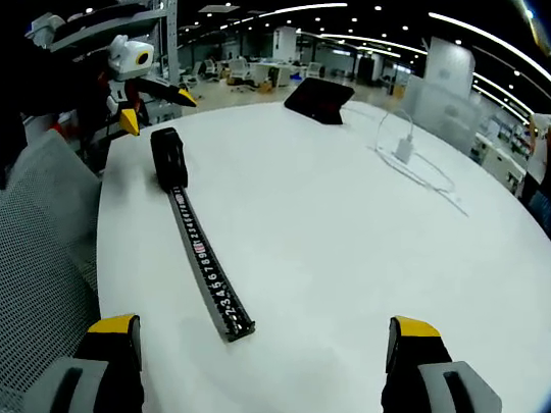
point [428, 238] z-depth:
245 millimeters
point [274, 340] z-depth:
152 millimeters
point [109, 245] z-depth:
204 millimeters
point [430, 179] z-depth:
366 millimeters
point [115, 290] z-depth:
164 millimeters
point [307, 147] z-depth:
412 millimeters
viewer distance to point [362, 250]:
228 millimeters
est. distance point [430, 179] to point [428, 238]:
191 millimeters
